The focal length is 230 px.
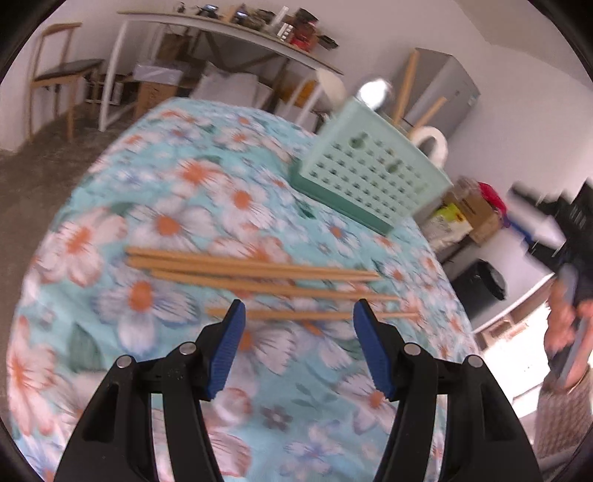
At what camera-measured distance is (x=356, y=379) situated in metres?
0.153

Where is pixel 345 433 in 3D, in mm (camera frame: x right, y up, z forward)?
(34, -128, 118)

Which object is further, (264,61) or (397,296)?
(264,61)

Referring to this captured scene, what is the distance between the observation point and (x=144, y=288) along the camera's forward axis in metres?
0.116

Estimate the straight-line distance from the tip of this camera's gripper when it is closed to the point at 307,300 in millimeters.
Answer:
52

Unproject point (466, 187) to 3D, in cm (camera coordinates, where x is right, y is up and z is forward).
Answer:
(132.8, 48.7, 136.3)

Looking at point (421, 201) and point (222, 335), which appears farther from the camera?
point (421, 201)

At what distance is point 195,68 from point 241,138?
5.236ft

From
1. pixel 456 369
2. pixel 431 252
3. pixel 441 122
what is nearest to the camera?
pixel 456 369

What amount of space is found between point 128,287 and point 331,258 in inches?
7.41

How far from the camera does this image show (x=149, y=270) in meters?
0.124

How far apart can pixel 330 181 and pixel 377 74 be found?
7.999ft

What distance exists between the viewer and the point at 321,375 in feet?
0.473

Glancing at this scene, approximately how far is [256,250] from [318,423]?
138mm

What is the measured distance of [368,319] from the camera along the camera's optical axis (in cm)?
9.3

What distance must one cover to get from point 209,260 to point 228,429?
0.110 meters

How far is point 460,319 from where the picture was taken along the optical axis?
0.318 m

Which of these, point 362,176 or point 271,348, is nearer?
point 271,348

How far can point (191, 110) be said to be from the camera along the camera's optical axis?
0.995 feet

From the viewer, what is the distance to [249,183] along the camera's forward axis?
0.221 m

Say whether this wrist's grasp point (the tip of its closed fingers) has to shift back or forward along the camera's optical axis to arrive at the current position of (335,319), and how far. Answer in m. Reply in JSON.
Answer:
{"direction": "forward", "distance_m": 0.054}

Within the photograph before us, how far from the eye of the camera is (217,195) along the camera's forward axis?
0.189 metres

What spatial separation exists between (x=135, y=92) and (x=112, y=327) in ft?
6.664

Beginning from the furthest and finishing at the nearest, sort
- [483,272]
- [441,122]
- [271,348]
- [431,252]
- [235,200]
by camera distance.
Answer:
[441,122] → [483,272] → [431,252] → [235,200] → [271,348]

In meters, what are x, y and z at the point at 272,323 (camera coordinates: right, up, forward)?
(-0.016, -0.051, 0.152)

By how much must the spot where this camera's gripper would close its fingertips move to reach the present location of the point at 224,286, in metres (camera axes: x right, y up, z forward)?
(-0.048, 0.010, 0.018)

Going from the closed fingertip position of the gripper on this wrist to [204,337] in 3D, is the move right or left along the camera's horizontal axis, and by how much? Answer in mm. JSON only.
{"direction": "left", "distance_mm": 37}
